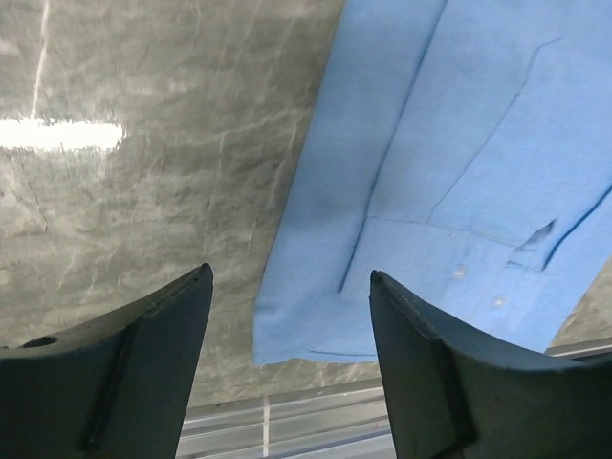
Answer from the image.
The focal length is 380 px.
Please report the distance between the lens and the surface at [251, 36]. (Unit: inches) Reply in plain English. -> The z-distance from the camera to the surface at [251, 36] is 6 inches.
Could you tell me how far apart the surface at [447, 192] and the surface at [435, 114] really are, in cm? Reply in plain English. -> The surface at [447, 192] and the surface at [435, 114] are 5 centimeters apart.
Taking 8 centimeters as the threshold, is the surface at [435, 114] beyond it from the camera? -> yes
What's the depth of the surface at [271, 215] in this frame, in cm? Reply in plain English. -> Relative to the camera, the surface at [271, 215] sits at a depth of 20 centimeters.
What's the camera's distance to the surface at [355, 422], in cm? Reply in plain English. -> The distance between the lens and the surface at [355, 422] is 32 centimeters.
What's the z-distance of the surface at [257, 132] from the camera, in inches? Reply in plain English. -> From where the picture was taken, the surface at [257, 132] is about 7 inches away.
